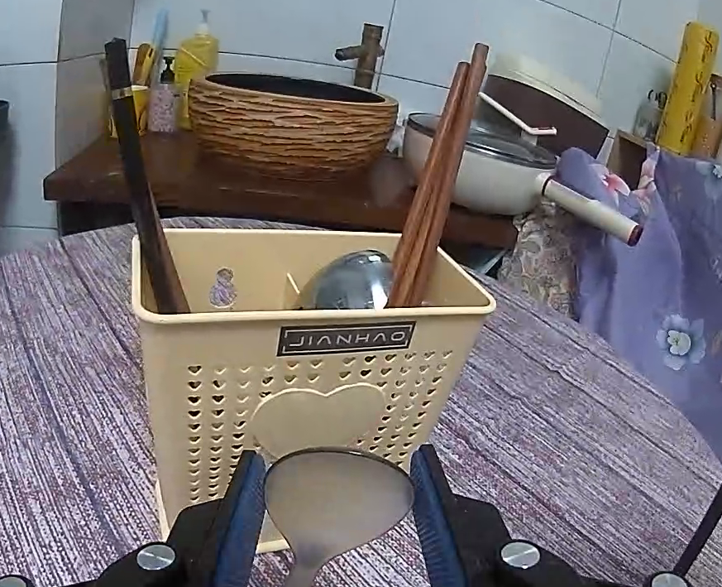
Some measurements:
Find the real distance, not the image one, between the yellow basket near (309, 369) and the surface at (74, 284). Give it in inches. 13.6 in
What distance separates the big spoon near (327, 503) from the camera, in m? 0.116 m
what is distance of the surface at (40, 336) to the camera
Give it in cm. 34.6 cm
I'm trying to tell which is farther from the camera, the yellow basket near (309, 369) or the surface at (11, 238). The surface at (11, 238)
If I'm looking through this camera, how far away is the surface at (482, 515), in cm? 9.0 cm
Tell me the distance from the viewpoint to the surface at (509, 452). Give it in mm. 352 mm
